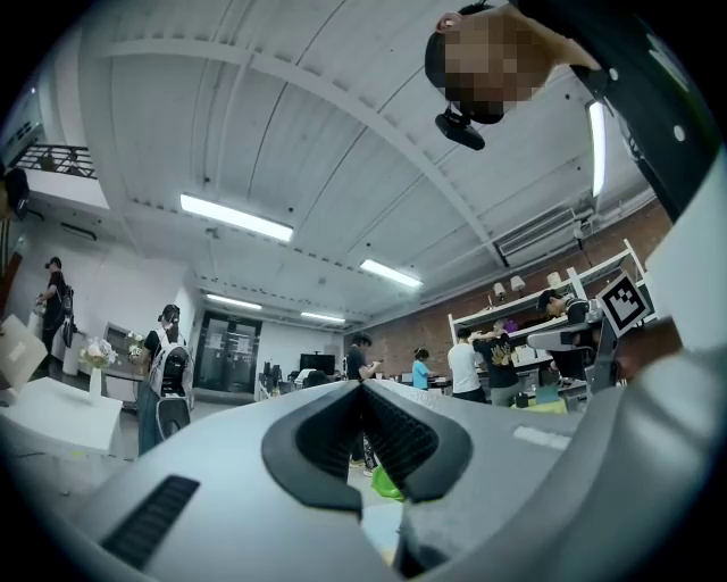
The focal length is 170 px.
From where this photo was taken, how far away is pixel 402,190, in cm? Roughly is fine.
169
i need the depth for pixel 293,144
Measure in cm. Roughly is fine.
120
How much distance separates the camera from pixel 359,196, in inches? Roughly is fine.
69
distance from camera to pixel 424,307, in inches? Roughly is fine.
158
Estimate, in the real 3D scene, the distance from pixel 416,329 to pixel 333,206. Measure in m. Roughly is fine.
3.35
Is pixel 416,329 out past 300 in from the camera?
no
